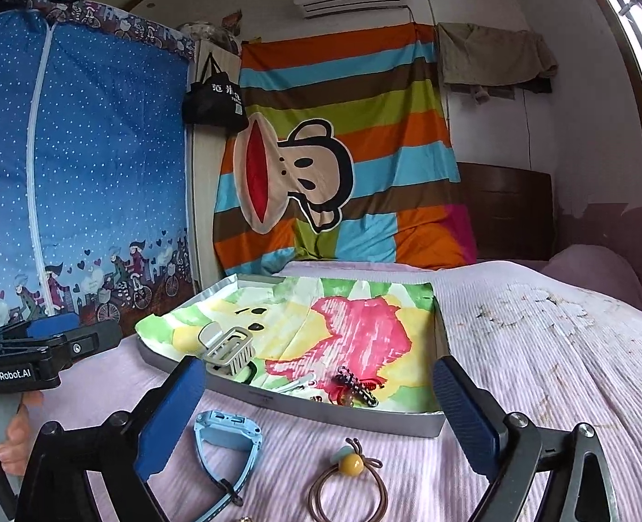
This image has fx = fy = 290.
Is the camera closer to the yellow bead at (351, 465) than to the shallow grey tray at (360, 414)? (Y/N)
Y
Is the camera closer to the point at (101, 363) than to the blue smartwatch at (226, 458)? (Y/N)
N
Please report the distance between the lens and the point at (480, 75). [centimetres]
about 119.3 cm
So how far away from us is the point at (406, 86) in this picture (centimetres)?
about 138.4 cm
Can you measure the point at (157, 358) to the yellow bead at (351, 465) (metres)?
about 0.232 m
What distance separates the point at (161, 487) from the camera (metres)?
about 0.137 m
